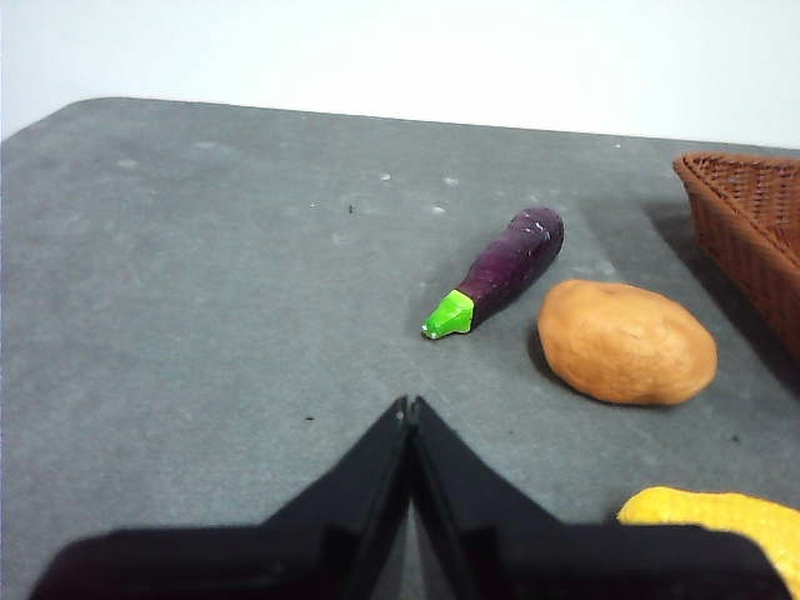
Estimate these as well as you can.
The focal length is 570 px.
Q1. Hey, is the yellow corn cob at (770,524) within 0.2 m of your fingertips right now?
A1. yep

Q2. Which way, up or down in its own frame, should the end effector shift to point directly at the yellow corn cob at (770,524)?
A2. down

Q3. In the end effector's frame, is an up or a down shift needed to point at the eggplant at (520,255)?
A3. down

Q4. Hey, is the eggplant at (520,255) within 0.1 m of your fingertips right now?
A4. nope

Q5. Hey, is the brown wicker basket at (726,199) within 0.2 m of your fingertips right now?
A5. nope

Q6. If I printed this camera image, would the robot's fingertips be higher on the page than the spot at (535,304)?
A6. nope

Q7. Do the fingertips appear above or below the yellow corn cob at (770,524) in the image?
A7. above

